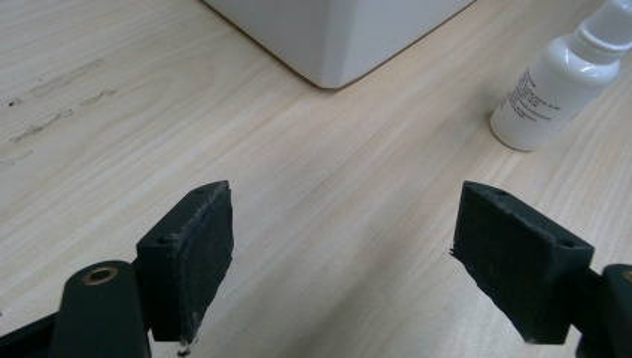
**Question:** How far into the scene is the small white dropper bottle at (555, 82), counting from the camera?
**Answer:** Around 5.6in.

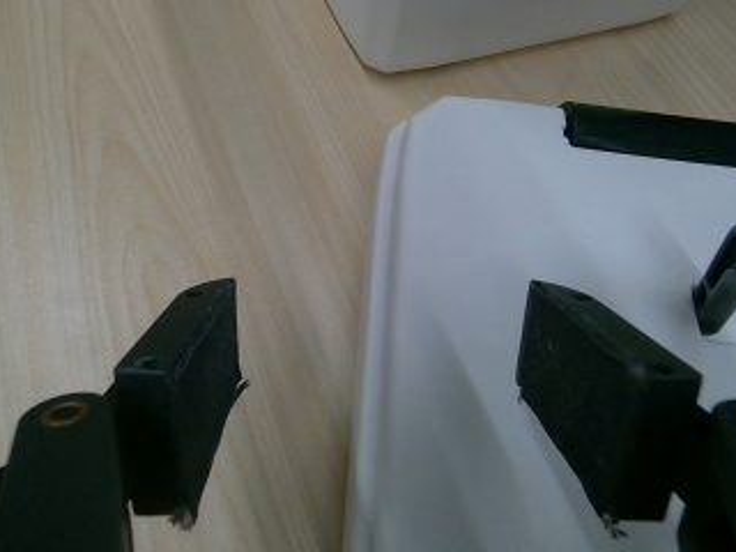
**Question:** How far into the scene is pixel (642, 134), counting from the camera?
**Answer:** Around 6.4in.

